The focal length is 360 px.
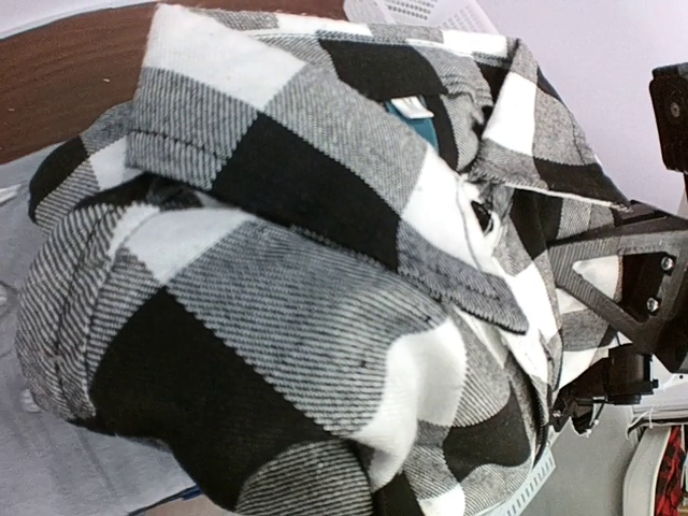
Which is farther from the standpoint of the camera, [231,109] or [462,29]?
[462,29]

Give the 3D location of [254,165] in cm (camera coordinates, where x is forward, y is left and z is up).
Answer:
(5.9, 1.7, 1.8)

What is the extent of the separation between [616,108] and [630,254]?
52.4 centimetres

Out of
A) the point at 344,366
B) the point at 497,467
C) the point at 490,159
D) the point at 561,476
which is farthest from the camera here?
the point at 561,476

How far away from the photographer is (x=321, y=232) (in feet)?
0.200

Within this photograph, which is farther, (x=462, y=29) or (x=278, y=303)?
(x=462, y=29)

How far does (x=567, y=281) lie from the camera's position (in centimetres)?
14.6

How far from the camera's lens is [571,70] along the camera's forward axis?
502 millimetres

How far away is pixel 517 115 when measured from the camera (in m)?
0.122

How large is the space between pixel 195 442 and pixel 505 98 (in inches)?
5.62

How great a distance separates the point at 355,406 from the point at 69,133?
0.381m

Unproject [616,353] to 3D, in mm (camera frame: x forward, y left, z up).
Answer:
(420, -382, -122)

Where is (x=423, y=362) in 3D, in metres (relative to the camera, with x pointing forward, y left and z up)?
(0.059, -0.012, -0.016)

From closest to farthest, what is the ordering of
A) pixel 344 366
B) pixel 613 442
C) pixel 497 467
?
pixel 344 366 < pixel 497 467 < pixel 613 442

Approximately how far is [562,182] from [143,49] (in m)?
0.435

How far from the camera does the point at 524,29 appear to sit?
53.6 cm

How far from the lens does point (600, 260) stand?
14.1cm

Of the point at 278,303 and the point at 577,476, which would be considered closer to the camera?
the point at 278,303

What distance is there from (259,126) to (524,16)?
0.733 m

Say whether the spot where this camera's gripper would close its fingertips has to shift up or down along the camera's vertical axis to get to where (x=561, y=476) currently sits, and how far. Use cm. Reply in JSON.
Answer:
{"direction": "down", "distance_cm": 27.1}

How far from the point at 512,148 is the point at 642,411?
2.635 ft

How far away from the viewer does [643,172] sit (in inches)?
18.38

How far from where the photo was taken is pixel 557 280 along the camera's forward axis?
0.147 m

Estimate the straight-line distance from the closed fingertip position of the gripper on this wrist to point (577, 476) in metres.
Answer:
0.595

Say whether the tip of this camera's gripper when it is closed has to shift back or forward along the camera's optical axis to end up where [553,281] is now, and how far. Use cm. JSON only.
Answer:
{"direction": "forward", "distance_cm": 4.5}

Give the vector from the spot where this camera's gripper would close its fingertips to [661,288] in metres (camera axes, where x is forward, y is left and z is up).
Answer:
(0.037, -0.148, 0.043)

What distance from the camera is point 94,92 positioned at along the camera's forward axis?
0.281 meters
